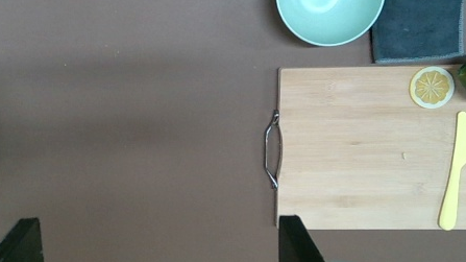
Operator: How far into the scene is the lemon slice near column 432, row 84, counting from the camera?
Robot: 541 millimetres
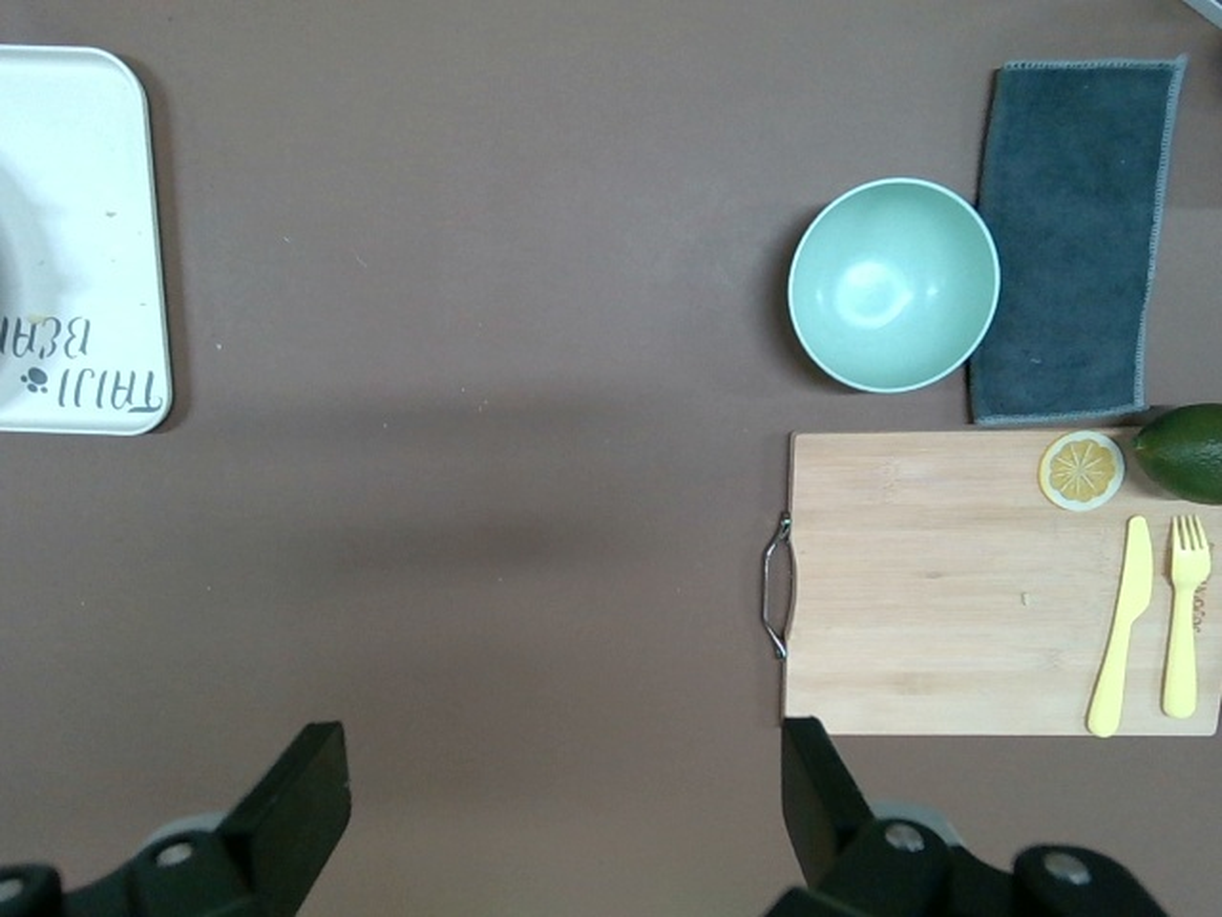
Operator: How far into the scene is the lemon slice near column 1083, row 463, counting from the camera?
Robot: 522 millimetres
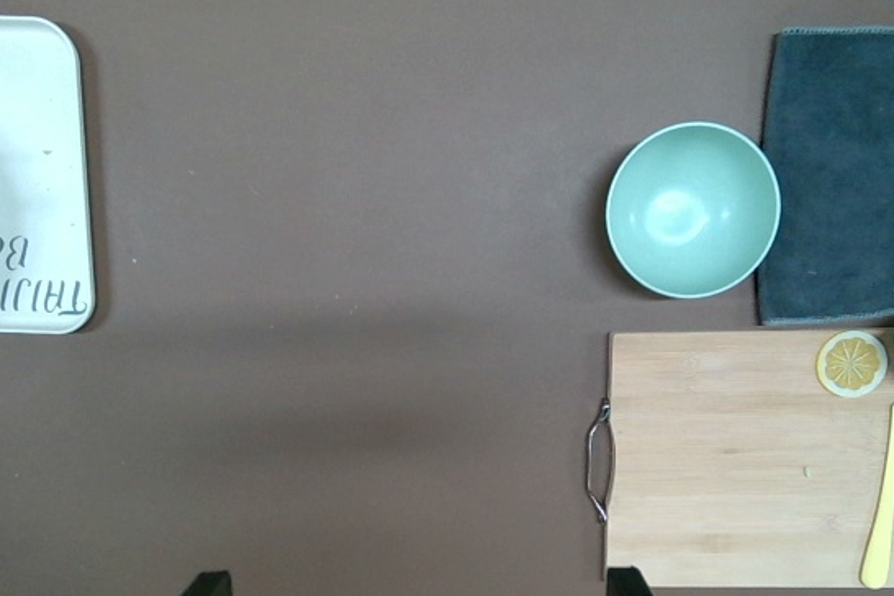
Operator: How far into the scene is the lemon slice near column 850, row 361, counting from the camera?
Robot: 538 millimetres
